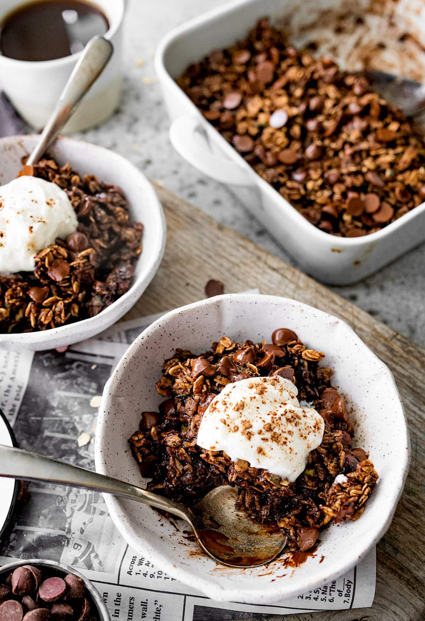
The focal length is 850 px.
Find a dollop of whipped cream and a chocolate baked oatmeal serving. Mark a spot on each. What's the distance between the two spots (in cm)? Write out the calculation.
Dollop of whipped cream: at (262, 425), depth ≈ 40.3 cm
Chocolate baked oatmeal serving: at (257, 436), depth ≈ 40.1 cm
Difference across the image ≈ 0.5 cm
Depth difference = 40.3 − 40.1 = 0.2 cm
Distance = √(difference across the image² + depth difference²) = √(0.5² + 0.2²) = 0.5 cm
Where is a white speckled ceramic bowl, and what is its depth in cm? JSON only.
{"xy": [349, 379], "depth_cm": 45.0}
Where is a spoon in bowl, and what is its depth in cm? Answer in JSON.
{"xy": [72, 95], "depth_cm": 51.9}
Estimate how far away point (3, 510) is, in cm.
44.3
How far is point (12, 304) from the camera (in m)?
0.47
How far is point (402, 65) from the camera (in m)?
0.62
